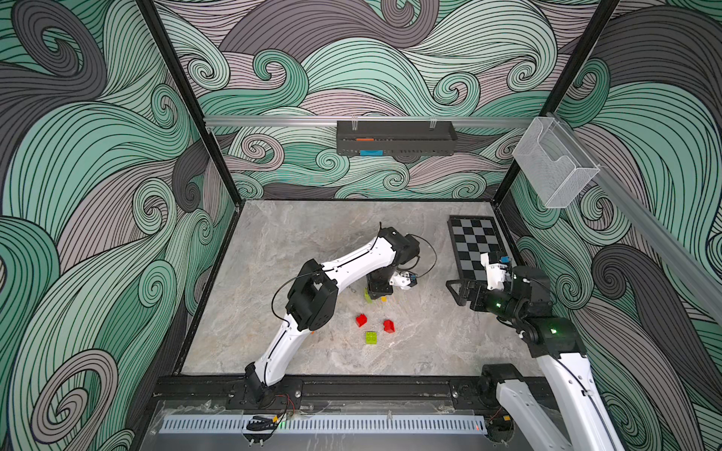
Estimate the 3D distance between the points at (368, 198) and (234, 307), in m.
0.715
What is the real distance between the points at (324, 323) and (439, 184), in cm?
87.0
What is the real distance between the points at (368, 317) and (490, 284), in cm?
40.9
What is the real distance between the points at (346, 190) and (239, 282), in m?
0.580
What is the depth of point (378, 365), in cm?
80.0
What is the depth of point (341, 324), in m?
0.877
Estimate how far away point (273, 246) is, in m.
1.076
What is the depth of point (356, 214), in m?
1.191
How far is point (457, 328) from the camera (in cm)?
87.0
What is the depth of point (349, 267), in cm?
57.8
